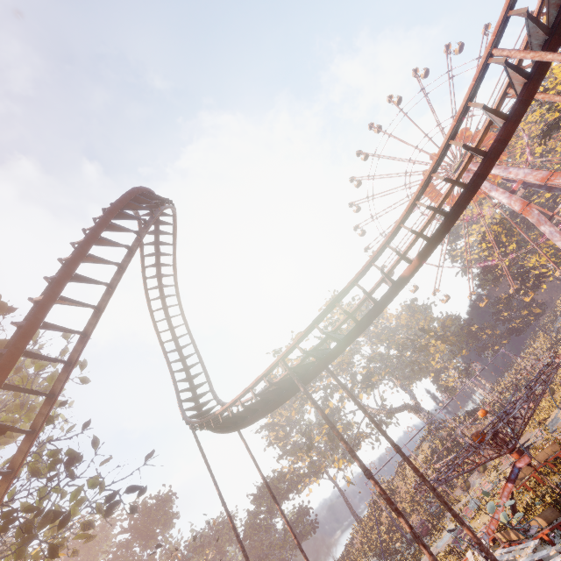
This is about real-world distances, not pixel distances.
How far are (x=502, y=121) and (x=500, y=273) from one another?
5624cm

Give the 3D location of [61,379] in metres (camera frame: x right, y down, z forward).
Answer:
(-6.43, 2.92, 8.24)

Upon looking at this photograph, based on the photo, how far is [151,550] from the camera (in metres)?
48.2

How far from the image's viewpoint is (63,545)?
11820 millimetres

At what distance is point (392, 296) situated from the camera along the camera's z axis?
933cm

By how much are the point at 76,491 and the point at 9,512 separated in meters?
4.65

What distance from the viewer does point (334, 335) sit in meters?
9.57

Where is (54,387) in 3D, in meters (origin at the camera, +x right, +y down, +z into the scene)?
(-6.54, 3.11, 8.13)

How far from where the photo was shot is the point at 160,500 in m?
51.5

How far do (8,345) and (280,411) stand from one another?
63783mm

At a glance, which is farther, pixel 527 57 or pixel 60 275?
pixel 60 275

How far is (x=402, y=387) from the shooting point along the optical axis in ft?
167

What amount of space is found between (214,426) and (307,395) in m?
6.11

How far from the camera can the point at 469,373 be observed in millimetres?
69812

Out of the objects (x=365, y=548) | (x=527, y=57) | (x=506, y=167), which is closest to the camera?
(x=527, y=57)

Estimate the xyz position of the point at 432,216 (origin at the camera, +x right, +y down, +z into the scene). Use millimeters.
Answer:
(5329, -2257, 9828)

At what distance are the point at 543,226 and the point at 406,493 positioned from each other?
39.4m

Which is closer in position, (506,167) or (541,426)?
(541,426)

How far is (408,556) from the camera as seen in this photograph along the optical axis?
2572 cm

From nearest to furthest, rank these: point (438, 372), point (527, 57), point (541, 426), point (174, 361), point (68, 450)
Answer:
point (527, 57), point (68, 450), point (174, 361), point (541, 426), point (438, 372)

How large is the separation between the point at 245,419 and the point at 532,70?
48.4 feet

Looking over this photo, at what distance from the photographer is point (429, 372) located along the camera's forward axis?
68750 millimetres

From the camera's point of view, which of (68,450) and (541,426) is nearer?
(68,450)
